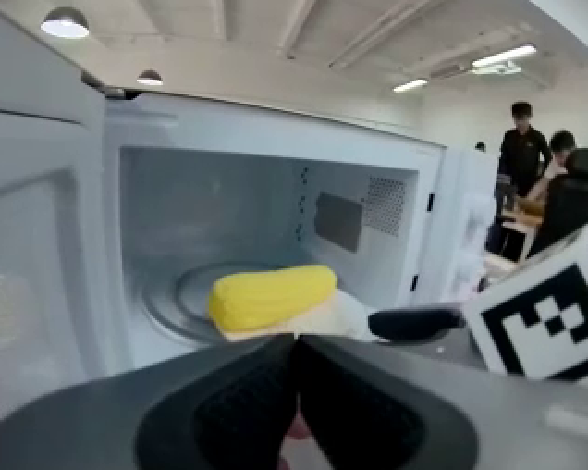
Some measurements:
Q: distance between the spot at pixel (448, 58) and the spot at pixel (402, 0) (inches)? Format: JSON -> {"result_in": 60.5}
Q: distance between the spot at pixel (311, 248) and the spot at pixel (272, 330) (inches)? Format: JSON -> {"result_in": 10.1}
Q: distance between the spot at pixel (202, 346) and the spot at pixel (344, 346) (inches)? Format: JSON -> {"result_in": 7.3}
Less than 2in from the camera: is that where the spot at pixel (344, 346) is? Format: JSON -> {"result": false}
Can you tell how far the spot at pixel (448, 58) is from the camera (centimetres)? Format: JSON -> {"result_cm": 367.7}
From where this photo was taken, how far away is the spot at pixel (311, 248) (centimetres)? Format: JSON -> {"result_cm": 47.7}
